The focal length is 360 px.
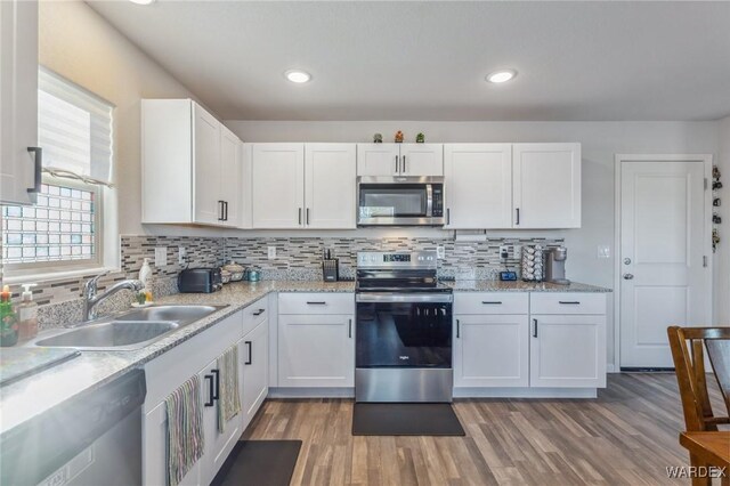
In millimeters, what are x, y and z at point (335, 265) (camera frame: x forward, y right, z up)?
(3143, -255, -195)

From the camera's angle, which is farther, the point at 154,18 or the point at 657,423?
the point at 657,423

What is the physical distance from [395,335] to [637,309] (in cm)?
240

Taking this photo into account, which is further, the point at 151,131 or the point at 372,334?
the point at 372,334

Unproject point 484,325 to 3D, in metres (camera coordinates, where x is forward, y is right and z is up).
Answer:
(2.73, 0.91, -0.63)

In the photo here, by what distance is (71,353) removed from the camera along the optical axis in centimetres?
113

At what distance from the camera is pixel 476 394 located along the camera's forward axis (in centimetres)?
280

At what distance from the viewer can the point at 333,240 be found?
10.9ft

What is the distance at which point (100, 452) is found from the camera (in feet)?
3.33

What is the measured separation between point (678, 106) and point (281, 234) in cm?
356

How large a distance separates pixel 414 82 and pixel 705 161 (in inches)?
116

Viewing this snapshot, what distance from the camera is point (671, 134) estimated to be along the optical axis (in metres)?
3.33

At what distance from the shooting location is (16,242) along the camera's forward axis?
144cm

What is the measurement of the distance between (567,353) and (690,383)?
1701 millimetres

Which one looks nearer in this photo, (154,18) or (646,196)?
(154,18)

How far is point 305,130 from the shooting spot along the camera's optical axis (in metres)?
3.34

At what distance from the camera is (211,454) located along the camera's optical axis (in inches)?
66.5

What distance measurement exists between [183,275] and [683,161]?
4426 millimetres

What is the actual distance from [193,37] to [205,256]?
1.64 metres

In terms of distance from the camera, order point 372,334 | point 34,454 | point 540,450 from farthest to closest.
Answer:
point 372,334 → point 540,450 → point 34,454

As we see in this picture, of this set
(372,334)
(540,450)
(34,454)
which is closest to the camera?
(34,454)

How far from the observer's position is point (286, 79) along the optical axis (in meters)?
2.49

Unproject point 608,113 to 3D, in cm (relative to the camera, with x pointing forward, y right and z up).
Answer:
(313, 213, 113)
